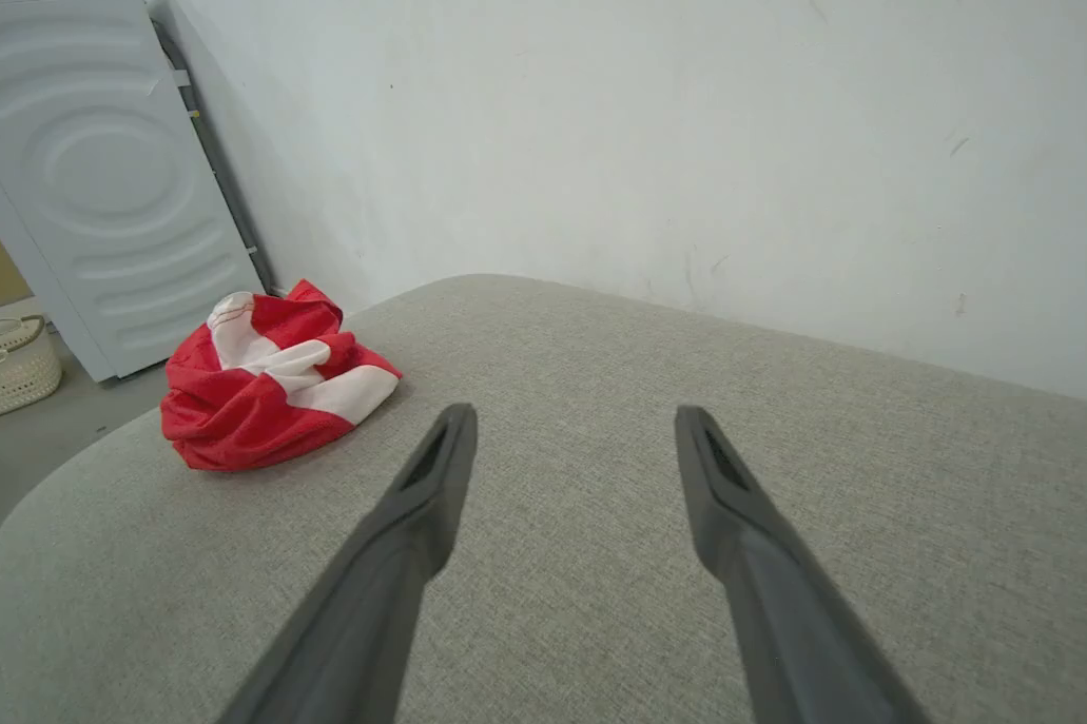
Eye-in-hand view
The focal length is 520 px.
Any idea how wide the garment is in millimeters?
137
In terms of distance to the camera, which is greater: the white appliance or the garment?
white appliance
